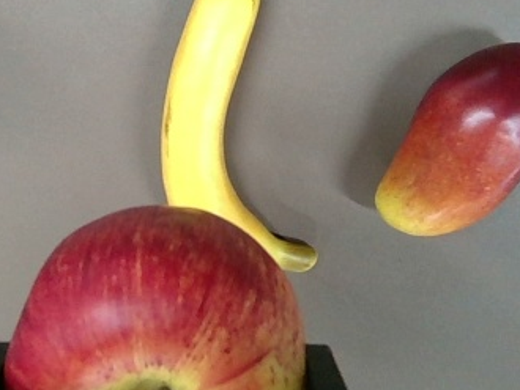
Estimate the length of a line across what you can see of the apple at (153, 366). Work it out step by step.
Physical span ≈ 6.8 cm
Edges: (5, 366), (303, 366)
Span in pixels = 303 - 5 = 298 px
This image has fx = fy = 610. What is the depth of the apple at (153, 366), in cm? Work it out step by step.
Distance = focal length * physical span / span in pixels = 610 * 6.8 / 298 = 13.9 cm
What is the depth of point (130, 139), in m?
0.384
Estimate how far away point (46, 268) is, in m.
0.146
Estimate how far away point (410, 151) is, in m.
0.334
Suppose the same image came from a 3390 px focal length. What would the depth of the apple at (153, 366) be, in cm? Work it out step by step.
Distance = focal length * physical span / span in pixels = 3390 * 6.8 / 298 = 77.4 cm
